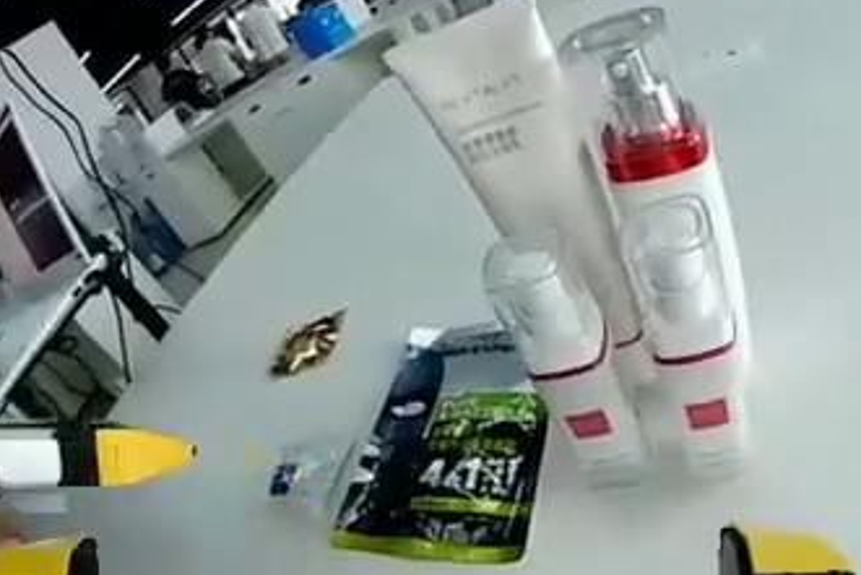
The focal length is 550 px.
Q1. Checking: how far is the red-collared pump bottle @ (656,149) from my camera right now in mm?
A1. 161 mm.

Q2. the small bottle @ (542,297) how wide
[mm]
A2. 28 mm.

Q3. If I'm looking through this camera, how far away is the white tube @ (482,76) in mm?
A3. 180 mm.

